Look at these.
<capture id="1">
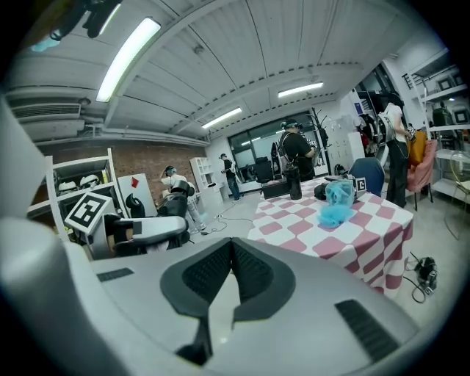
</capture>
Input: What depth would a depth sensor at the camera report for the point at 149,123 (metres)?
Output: About 2.33m from the camera.
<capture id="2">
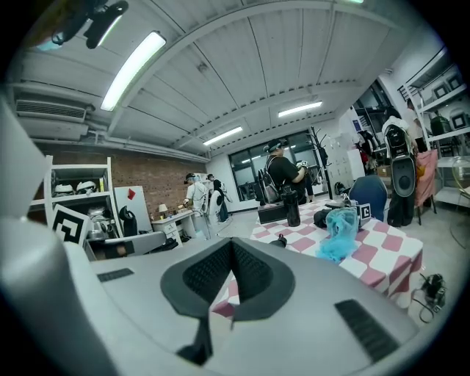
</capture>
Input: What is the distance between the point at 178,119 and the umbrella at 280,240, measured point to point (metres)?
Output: Around 2.99m.
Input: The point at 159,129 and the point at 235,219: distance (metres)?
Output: Around 3.54m.
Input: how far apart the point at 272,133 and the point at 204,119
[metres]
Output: 2.68m
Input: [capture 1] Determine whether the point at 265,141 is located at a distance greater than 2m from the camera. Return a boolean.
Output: True
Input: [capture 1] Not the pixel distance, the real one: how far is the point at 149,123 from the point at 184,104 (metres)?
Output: Somewhere around 1.13m.
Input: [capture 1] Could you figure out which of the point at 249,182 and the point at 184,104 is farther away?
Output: The point at 249,182 is more distant.
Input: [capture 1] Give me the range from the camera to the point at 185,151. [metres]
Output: Approximately 3.78m.
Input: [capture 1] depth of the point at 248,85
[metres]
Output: Somewhere near 2.06m.
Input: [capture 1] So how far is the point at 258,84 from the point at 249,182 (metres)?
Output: About 3.53m apart.
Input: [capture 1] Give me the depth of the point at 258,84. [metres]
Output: I'd estimate 1.98m.
